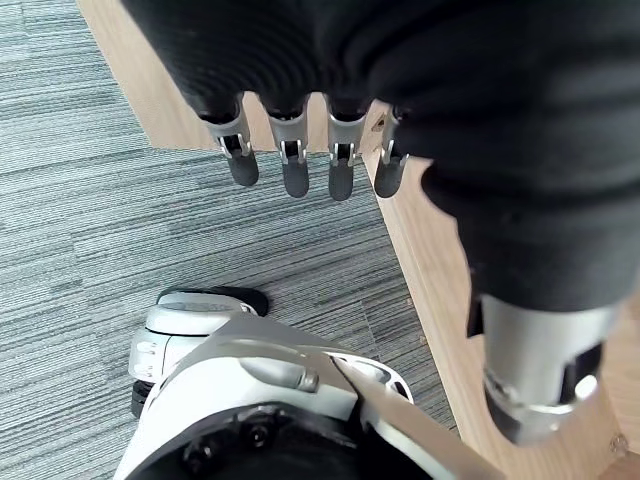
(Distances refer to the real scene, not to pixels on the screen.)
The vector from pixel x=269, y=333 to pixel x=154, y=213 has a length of 0.551 m.
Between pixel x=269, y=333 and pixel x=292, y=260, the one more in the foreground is pixel x=269, y=333.
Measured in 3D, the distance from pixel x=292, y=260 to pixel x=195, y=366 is 0.524 m.
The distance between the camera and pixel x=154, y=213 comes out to 0.564 m.
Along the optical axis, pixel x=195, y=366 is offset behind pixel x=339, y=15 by 0.045 m.
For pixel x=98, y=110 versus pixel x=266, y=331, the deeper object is pixel x=98, y=110.
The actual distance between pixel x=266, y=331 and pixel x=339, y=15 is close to 0.099 m.
